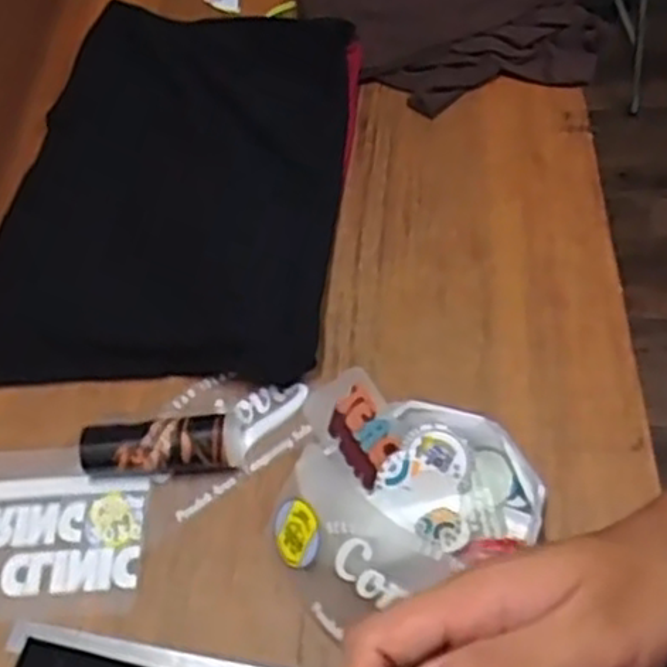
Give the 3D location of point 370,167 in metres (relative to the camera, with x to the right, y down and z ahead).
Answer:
(0.042, -0.190, 1.002)

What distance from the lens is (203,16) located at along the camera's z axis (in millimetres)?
1156

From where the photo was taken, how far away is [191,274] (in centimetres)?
103.5

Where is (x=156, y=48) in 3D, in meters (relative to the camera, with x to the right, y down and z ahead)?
(-0.221, -0.355, 1.087)

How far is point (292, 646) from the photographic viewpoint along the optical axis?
76.6cm

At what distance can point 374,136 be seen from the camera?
102.3 cm

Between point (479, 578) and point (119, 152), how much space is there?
85.4cm

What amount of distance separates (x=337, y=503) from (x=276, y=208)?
399mm

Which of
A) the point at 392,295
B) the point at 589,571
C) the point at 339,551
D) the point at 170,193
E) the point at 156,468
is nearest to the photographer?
the point at 589,571

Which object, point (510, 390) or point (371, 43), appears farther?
point (371, 43)

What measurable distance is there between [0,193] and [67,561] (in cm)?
42.4

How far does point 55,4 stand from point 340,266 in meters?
0.593

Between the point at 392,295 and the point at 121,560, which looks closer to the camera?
the point at 121,560

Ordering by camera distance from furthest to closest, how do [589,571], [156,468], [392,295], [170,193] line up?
[170,193]
[392,295]
[156,468]
[589,571]

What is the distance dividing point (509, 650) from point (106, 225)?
845 mm

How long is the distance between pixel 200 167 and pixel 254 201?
80mm

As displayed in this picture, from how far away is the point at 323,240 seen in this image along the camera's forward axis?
101.6 cm

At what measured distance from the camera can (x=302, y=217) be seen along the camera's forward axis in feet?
3.343

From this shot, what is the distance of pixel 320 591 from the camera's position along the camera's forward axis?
2.492ft

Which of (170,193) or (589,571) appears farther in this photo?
(170,193)

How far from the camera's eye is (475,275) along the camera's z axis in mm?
924

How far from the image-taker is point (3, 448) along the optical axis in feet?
2.912

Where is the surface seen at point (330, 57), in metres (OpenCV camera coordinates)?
(-0.004, -0.342, 1.074)
